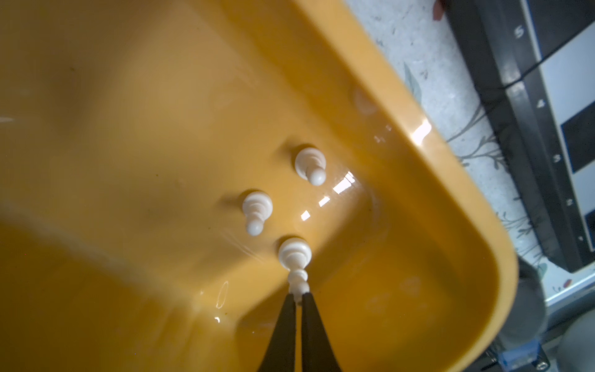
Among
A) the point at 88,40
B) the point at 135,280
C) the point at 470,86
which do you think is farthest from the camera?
the point at 135,280

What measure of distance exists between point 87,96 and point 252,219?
0.287 feet

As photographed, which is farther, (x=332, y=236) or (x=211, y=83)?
(x=332, y=236)

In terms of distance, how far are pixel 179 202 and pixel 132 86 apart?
0.05m

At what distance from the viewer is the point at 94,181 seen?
105 millimetres

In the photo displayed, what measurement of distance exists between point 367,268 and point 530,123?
4.03 inches

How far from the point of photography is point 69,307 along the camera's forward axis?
105mm

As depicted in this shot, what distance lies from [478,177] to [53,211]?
0.24 m

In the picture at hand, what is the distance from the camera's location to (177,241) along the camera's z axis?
4.80 inches

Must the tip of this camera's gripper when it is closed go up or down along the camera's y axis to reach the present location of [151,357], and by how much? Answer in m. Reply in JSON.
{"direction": "down", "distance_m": 0.036}

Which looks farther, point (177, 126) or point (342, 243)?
point (342, 243)

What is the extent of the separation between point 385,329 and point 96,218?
15.9 centimetres

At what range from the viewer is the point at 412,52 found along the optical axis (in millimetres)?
97

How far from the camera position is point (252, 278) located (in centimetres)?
13.6

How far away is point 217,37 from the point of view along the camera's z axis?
0.09 meters

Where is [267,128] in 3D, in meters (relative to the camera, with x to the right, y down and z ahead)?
(-0.014, -0.026, 0.101)

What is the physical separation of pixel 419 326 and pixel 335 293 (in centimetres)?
4.9

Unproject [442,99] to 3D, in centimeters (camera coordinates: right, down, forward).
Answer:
(7.3, -4.1, 10.6)

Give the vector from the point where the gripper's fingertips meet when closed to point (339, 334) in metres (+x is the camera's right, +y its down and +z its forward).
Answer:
(0.024, 0.024, 0.019)

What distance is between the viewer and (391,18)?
91mm

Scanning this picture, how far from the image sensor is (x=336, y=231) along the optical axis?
0.13 meters

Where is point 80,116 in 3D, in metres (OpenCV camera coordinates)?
(-0.098, -0.029, 0.094)

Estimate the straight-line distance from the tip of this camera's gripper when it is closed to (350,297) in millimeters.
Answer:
41

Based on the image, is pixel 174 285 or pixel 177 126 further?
pixel 174 285

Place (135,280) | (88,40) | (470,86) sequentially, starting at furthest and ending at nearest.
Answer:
(135,280)
(470,86)
(88,40)

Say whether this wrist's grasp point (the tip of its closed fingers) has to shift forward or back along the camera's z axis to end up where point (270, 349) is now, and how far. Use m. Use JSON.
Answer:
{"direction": "back", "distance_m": 0.029}

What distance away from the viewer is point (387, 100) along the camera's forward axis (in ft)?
0.13
